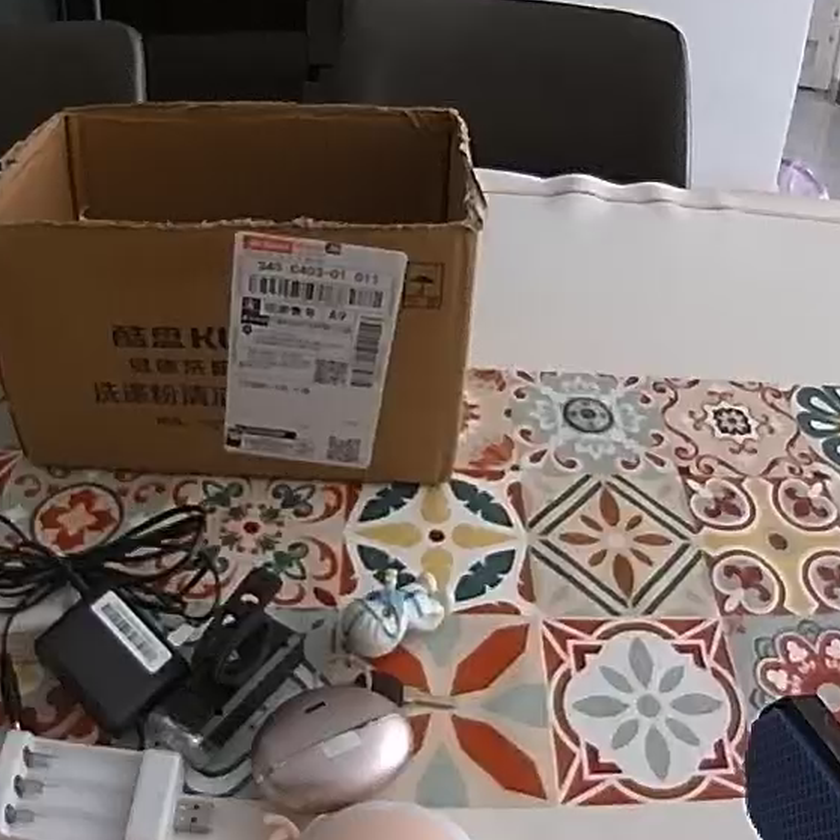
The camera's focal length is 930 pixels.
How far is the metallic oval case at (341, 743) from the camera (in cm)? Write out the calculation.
Real size ≈ 6.6 cm
Edge pixels: (250, 776), (410, 719)
Apparent size = √((410 - 250)² + (776 - 719)²) = 170 px
Depth = focal length · real size / apparent size = 930 · 6.6 / 170 = 36.1 cm
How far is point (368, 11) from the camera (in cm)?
91.7
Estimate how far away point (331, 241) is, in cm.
39.0
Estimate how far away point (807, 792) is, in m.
0.091
